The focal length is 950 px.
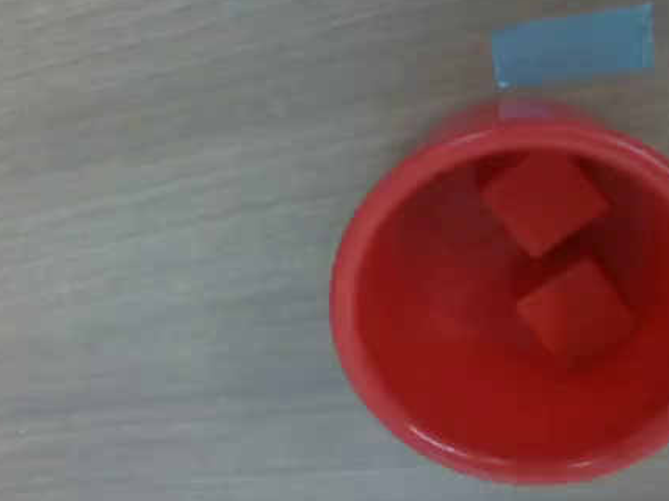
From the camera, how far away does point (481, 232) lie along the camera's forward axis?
0.980 ft

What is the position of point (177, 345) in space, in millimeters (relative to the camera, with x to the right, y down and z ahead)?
(-55, 33, 334)

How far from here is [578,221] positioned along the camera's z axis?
10.83 inches

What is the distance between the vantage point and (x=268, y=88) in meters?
0.30

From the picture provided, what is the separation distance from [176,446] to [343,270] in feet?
0.47

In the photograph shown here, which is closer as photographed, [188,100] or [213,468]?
[188,100]

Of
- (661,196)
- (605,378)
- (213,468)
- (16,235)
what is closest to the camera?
(661,196)

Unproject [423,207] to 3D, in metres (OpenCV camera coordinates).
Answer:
(0.028, -0.013, 0.298)

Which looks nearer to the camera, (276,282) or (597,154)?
(597,154)

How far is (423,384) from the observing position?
0.890 feet

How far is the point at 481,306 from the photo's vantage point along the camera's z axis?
0.31 m

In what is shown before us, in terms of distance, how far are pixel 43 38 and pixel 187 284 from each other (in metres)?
0.09

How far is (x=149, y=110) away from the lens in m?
0.30

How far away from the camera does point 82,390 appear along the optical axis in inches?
13.63

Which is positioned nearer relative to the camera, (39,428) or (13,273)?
(13,273)

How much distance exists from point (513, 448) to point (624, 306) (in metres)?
0.05

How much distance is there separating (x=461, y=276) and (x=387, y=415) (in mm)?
70

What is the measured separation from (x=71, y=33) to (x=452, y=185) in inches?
5.06

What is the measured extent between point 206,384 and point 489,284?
10.7 cm

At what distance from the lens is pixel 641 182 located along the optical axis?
0.714 ft

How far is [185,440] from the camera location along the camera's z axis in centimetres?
34.8

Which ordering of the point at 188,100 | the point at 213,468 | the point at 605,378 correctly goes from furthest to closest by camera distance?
1. the point at 213,468
2. the point at 188,100
3. the point at 605,378

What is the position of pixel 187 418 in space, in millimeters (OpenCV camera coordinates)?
(-53, 61, 344)
